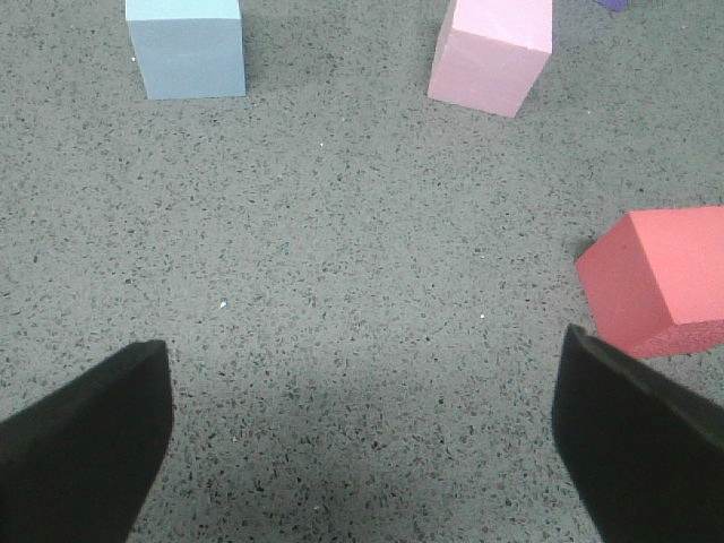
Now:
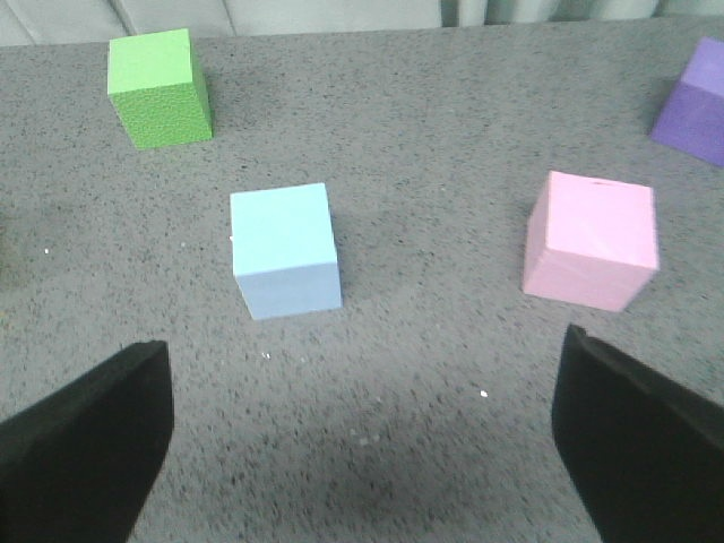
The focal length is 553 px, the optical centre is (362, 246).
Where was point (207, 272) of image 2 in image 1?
[99, 52]
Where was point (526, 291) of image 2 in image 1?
[430, 94]
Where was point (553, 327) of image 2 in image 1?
[452, 126]
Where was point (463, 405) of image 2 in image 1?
[363, 185]
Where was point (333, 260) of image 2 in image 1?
[236, 18]
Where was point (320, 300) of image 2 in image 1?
[222, 78]
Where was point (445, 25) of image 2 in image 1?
out of view
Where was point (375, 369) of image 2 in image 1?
[277, 151]
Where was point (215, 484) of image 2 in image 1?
[102, 239]
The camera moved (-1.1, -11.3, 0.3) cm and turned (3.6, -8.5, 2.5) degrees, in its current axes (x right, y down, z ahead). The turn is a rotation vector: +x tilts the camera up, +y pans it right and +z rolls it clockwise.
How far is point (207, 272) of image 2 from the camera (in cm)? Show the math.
In image 1: (99, 52)
Lens distortion: small
Corrected for the turn = (99, 52) rotated by (-3.6, 8.5, -2.5) degrees = (191, 109)
Shift in y = 109 − 272 = -163 px
Pixels from centre = 109 − 246 = -137 px
Depth = (focal length × move down − pixels from centre × move ahead) / shift = (553 × (-11.3) − (-137) × 0.3) / (-163) = (-6248.9 − (-41.1)) / (-163) = -6207.8 / (-163) = 38.1 cm
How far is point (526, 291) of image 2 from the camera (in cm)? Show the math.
In image 1: (430, 94)
Lens distortion: small
Corrected for the turn = (430, 94) rotated by (-3.6, 8.5, -2.5) degrees = (508, 122)
Shift in y = 122 − 291 = -169 px
Pixels from centre = 122 − 246 = -124 px
Depth = (focal length × move down − pixels from centre × move ahead) / shift = (553 × (-11.3) − (-124) × 0.3) / (-169) = (-6248.9 − (-37.2)) / (-169) = -6211.7 / (-169) = 36.8 cm
